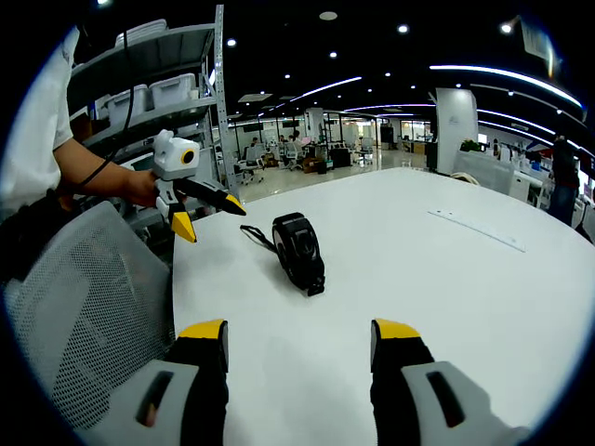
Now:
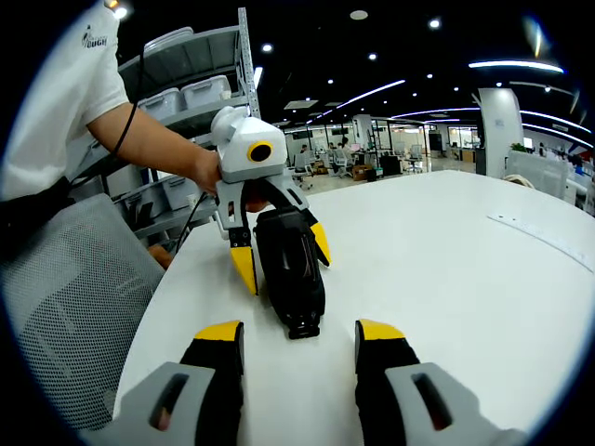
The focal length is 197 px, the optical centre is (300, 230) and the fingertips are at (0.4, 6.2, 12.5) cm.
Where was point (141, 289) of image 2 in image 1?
[153, 287]
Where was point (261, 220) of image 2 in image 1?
[280, 222]
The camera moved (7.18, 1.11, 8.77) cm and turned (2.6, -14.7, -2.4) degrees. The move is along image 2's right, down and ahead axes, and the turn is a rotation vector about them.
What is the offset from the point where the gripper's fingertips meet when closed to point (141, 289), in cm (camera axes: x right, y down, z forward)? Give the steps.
Same point in image 1: (153, 287)
Lens distortion: too large to triangulate
Depth ~ 21.8 cm
Right of the camera ~ -24.3 cm
Down from the camera ~ 9.1 cm
Offset = (right, down, depth) - fingertips = (-24.3, 9.1, 21.8) - (0.4, 6.2, 12.5) = (-24.7, 2.9, 9.3) cm
Would the fingertips close on that exact spot? no
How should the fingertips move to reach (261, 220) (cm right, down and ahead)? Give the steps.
Same point in image 1: (280, 222)
Lens distortion: small
With the camera's turn undone = (280, 222) rotated by (-2.6, 14.7, 2.4) degrees = (331, 231)
Shift in x = 331 - 261 = 70 px
Pixels from centre = 331 - 300 = 31 px
Depth = (focal length * move right - pixels from centre * move ahead) / shift = (197 * 7.18 - 31 * 8.77) / 70 = (1414.46 - 271.87) / 70 = 1142.59 / 70 = 16.3 cm
Right of the camera = (x - centre x) * depth / focal length = (261 - 300) * 16.3 / 197 = -3.2 cm
Down from the camera = (y - centre y) * depth / focal length = (220 - 230) * 16.3 / 197 = -0.8 cm
Offset = (right, down, depth) - fingertips = (-3.2, -0.8, 16.3) - (0.4, 6.2, 12.5) = (-3.6, -7.0, 3.8) cm
Would the fingertips close on that exact spot? no
